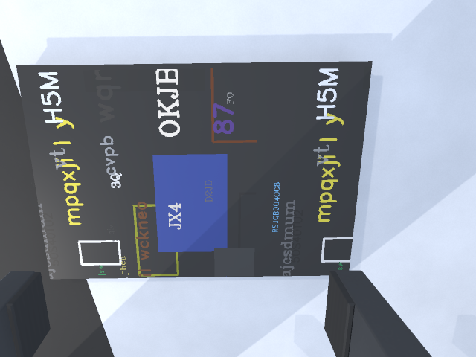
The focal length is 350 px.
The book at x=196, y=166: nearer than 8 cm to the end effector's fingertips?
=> no
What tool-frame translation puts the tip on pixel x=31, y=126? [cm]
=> 10.5 cm left; 3.5 cm up; 12.4 cm forward
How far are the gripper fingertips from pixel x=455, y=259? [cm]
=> approximately 24.6 cm
